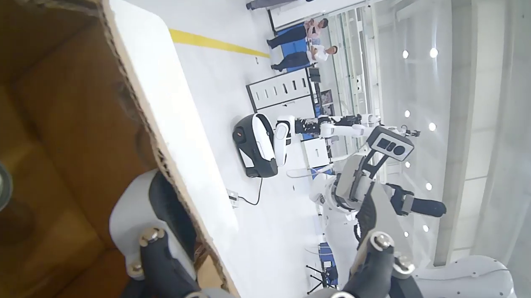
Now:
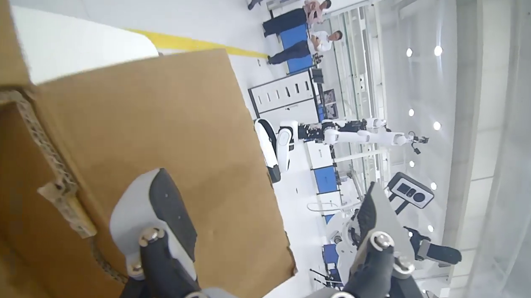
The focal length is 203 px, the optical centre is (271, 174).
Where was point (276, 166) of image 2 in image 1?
[273, 159]
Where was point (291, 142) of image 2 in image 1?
[288, 137]
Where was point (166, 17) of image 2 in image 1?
[169, 12]
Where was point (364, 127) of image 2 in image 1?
[359, 122]
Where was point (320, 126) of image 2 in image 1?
[316, 120]
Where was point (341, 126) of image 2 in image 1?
[337, 120]
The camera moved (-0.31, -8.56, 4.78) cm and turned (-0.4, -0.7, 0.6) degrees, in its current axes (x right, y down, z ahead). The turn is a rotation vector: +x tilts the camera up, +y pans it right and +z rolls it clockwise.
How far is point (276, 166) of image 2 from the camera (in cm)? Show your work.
Match in image 1: (273, 159)
Lens distortion: small
With the camera's turn undone = (273, 159) rotated by (0.4, 0.7, -0.6) degrees = (275, 158)
Disparity in y = 158 − 166 = -8 px, too small to triangulate
Depth by eye ≈ 223.1 cm
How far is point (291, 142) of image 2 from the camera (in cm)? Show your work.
Match in image 1: (288, 137)
Lens distortion: small
With the camera's turn undone = (288, 137) rotated by (0.4, 0.7, -0.6) degrees = (290, 135)
Disparity in y = 135 − 142 = -7 px, too small to triangulate
Depth by eye ≈ 220.8 cm
